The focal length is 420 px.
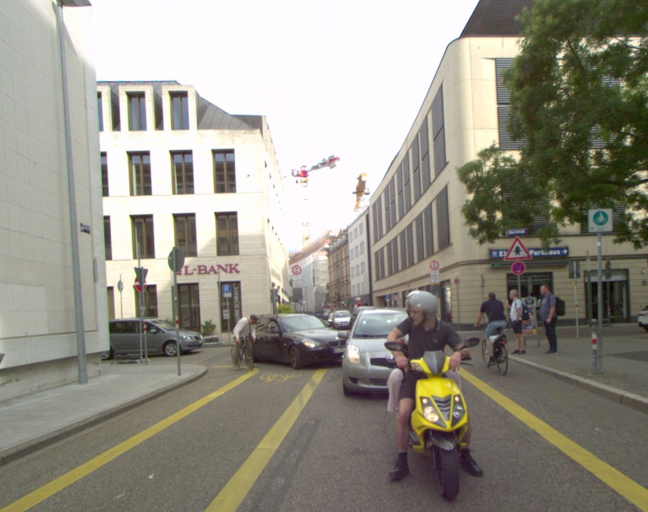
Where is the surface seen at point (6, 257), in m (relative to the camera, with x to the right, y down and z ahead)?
(-5.74, 0.10, 8.48)

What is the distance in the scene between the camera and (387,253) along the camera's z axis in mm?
54588

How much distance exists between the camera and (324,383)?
918cm

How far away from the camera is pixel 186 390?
973 centimetres

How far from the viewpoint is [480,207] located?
1643 cm

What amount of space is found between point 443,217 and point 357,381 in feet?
82.8

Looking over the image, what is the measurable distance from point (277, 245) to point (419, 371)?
30.1 metres

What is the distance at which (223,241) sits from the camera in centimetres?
3187

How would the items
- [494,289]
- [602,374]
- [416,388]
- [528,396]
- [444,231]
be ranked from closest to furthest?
[416,388] → [528,396] → [602,374] → [494,289] → [444,231]

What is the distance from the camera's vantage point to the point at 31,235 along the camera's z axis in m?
9.21

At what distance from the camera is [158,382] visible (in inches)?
413

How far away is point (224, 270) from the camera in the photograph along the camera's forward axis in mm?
25494

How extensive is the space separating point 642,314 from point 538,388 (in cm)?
1501

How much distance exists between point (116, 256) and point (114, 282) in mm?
1431

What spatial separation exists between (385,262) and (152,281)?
37.6 metres

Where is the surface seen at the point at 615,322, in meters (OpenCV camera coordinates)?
(18.75, 4.14, 24.91)

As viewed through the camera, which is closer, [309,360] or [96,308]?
[309,360]

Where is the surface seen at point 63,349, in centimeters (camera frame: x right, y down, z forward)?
(-557, 208, 964)

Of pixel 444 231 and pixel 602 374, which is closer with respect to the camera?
pixel 602 374

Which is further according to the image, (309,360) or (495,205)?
(495,205)

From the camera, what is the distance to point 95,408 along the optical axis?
791cm

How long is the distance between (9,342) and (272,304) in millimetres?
16617

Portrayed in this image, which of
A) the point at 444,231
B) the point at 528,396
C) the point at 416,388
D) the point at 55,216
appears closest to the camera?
the point at 416,388
